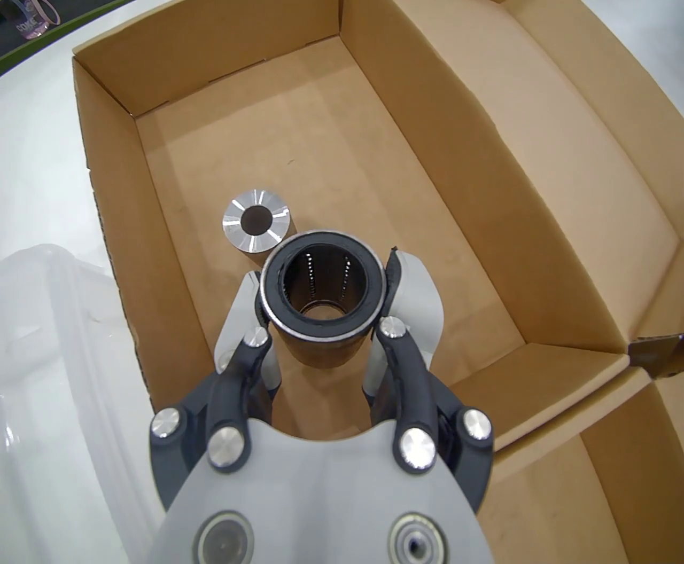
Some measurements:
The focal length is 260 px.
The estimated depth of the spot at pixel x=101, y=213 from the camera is 12.7 cm.
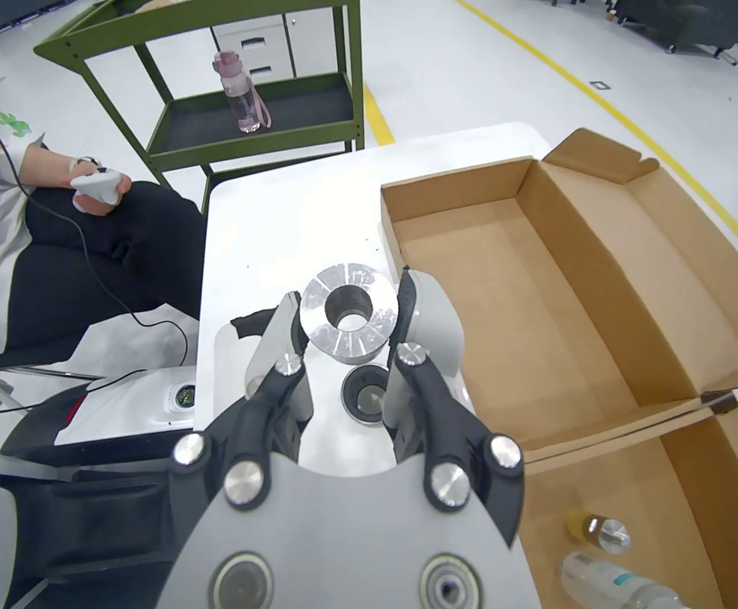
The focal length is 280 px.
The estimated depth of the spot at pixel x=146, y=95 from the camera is 186.7 cm.
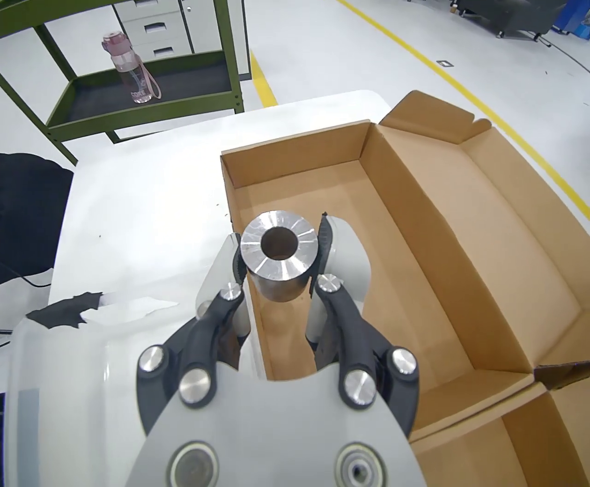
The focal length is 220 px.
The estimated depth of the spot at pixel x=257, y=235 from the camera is 11.3 cm.
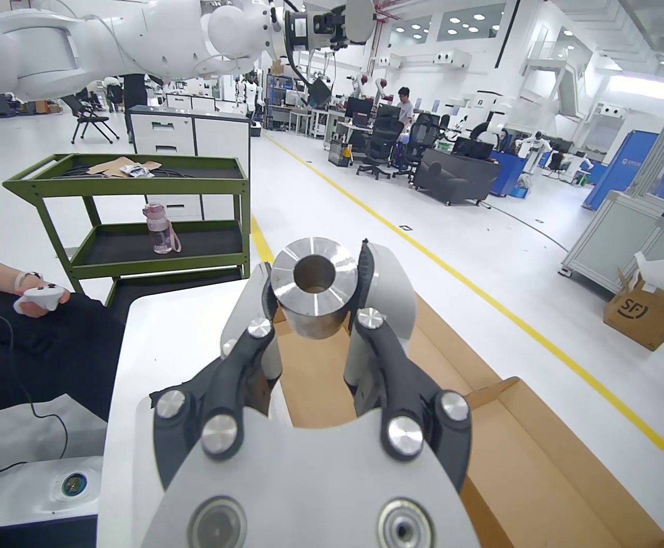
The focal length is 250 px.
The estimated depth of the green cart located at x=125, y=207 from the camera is 203.5 cm.
